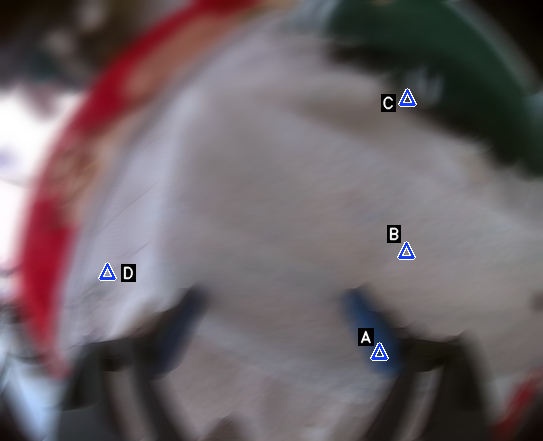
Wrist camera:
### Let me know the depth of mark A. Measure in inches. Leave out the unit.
2.7

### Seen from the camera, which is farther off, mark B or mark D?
mark D

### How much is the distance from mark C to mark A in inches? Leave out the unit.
10.6

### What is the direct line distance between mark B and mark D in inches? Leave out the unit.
11.4

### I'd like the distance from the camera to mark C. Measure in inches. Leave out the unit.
7.0

